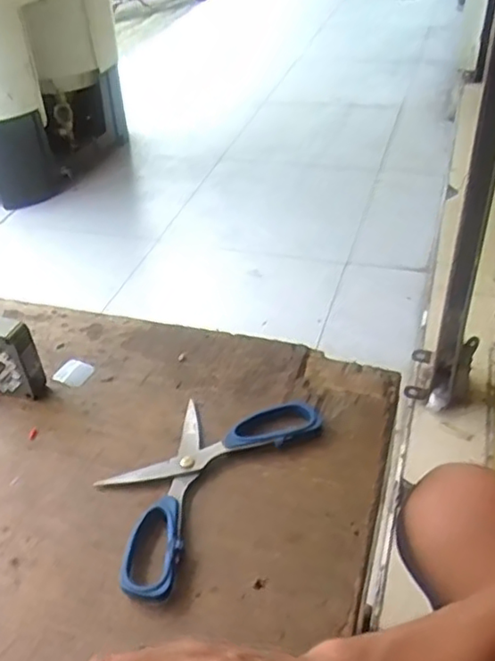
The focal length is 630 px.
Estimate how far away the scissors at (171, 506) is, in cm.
47.3
